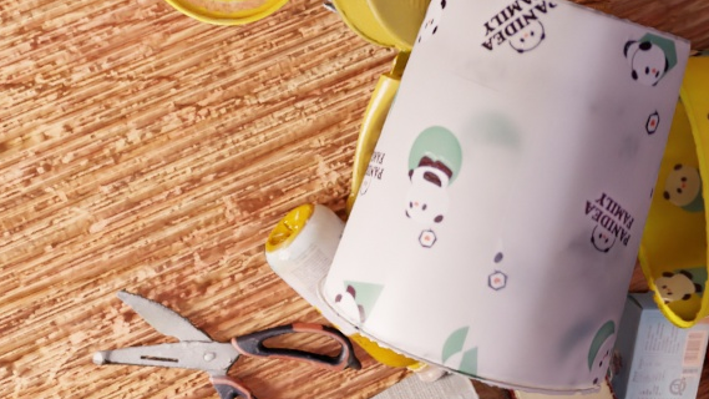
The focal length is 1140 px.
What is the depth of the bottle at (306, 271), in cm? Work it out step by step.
Edges: (282, 217), (441, 376)
Actual size ≈ 18.9 cm
Size in the image = √((441 − 282)² + (376 − 217)²) = 225 px
Distance from the camera = focal length × actual size ÷ size in the image = 1140 × 18.9 ÷ 225 = 95.8 cm
